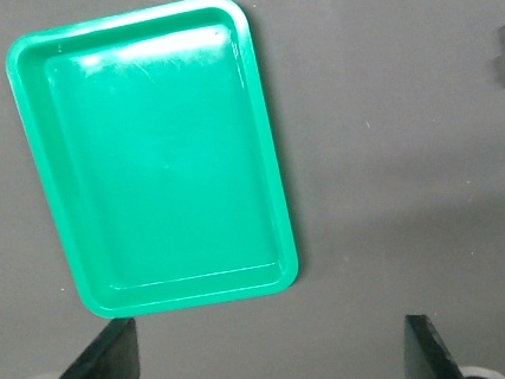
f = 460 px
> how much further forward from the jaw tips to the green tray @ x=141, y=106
14.2 in
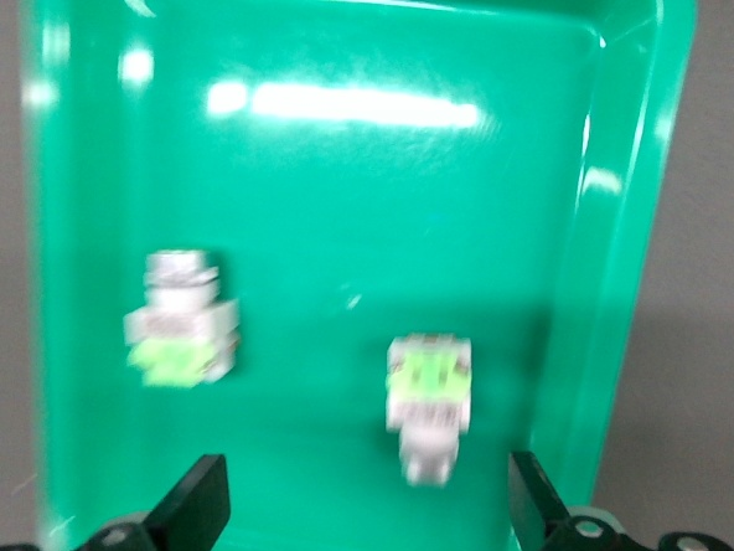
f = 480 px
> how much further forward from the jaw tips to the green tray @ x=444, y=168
2.8 in
